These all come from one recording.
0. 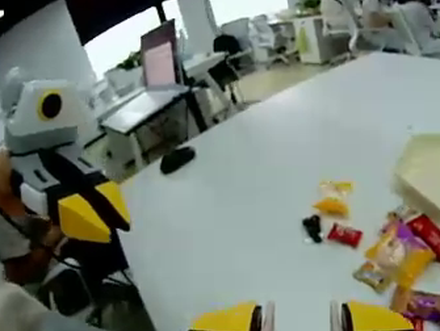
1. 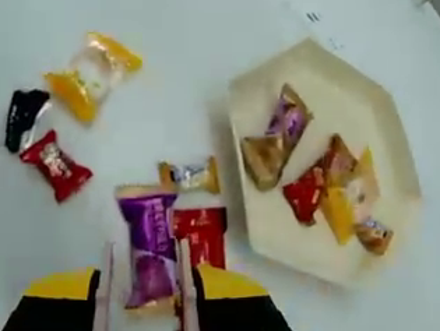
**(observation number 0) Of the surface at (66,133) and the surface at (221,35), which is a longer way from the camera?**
surface at (221,35)

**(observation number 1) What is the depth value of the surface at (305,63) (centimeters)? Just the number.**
26.3

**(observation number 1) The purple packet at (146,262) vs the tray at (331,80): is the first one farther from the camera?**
nope

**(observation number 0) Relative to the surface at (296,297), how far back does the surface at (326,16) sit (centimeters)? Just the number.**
279.1

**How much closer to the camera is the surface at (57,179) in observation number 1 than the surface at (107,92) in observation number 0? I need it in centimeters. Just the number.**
217.5

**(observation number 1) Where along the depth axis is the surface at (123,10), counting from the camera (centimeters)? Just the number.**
23.9

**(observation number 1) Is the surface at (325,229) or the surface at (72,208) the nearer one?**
surface at (72,208)

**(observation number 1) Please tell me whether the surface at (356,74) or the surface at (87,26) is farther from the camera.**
surface at (356,74)

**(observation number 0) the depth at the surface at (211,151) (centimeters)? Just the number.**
69.5

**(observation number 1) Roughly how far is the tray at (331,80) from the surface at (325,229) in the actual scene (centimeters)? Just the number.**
14.3

